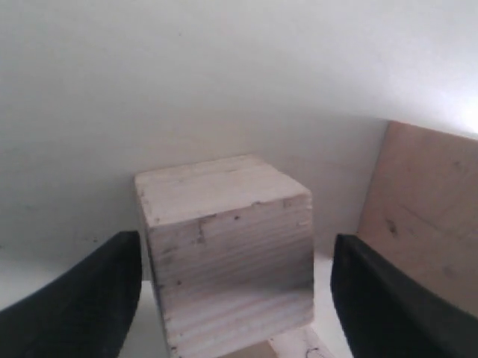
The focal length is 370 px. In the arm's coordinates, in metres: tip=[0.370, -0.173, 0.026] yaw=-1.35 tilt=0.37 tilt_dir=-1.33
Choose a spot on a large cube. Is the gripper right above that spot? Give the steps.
Large cube: at (228, 221)
Going straight down, the gripper lands at: (242, 260)
Gap right in the image ≈ -0.007 m
Gap up in the image ≈ 0.019 m
Image right, in the arm's axes = (cos(yaw), sin(yaw)) = (cos(-1.35), sin(-1.35)) = (0.219, -0.976)
Image up, in the arm's axes = (-sin(yaw), cos(yaw)) = (0.976, 0.219)
Move = gap right × image right + gap up × image up = -0.007 × (0.219, -0.976) + 0.019 × (0.976, 0.219) = (0.017, 0.011) m
Target = tip + move = (0.370, -0.173) + (0.017, 0.011) = (0.387, -0.162) m
Distance to move = √(0.017² + 0.011²) = 0.02025 m
Lined up (within 0.02 m)? 0.02025 ≥ 0.02, so no
